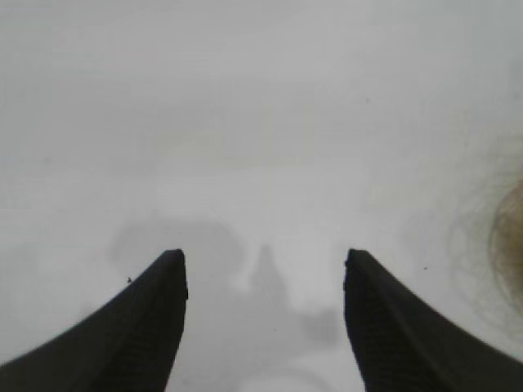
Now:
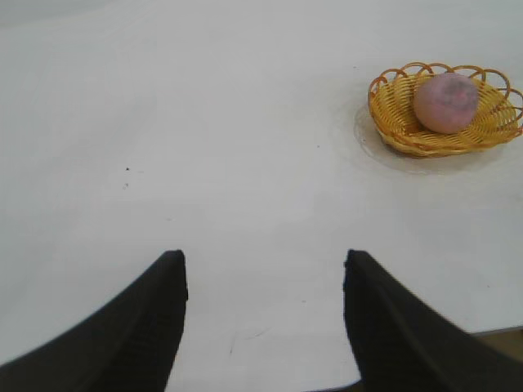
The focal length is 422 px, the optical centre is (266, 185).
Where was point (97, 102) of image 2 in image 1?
[101, 136]
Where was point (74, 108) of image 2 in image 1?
[68, 144]
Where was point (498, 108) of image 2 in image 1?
out of view
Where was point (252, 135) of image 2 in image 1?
[326, 231]
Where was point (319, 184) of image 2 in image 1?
hidden
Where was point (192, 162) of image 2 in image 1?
[233, 273]
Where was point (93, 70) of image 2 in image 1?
[96, 69]
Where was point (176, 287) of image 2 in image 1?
on the gripper
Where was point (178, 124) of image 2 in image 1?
[218, 194]
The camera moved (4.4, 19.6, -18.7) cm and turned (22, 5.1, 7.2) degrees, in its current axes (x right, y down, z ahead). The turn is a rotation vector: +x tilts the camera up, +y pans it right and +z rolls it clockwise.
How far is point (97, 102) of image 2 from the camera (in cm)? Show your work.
In image 1: (101, 136)
Lens distortion: small
Corrected for the turn = (101, 136) rotated by (-22, -5.1, -7.2) degrees = (53, 328)
Parallax in y = 328 - 102 = 226 px
Pixels from centre = 328 - 185 = 143 px
Depth = (focal length * move down - pixels from centre * move ahead) / parallax = (422 * 19.6 - 143 * (-18.7)) / 226 = (8271.2 - (-2674.1)) / 226 = 10945.3 / 226 = 48.4 cm
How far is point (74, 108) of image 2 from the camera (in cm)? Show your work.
In image 1: (68, 144)
Lens distortion: small
Corrected for the turn = (68, 144) rotated by (-22, -5.1, -7.2) degrees = (15, 343)
Parallax in y = 343 - 108 = 235 px
Pixels from centre = 343 - 185 = 158 px
Depth = (focal length * move down - pixels from centre * move ahead) / parallax = (422 * 19.6 - 158 * (-18.7)) / 235 = (8271.2 - (-2954.6)) / 235 = 11225.8 / 235 = 47.8 cm
